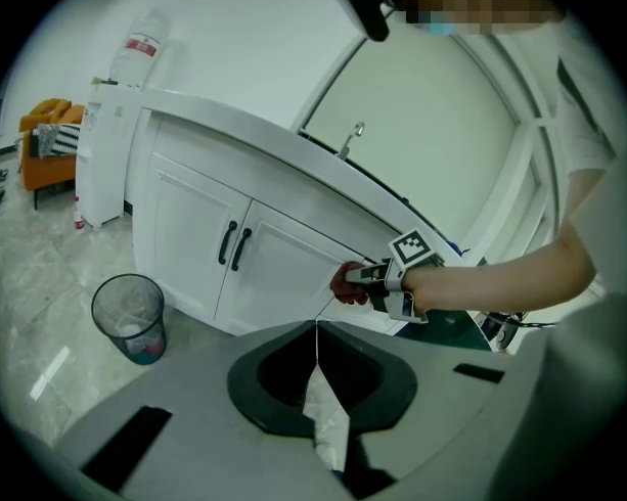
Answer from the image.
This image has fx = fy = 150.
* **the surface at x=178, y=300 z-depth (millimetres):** 416
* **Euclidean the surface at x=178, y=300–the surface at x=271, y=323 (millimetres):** 337
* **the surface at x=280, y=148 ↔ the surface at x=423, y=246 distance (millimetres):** 281
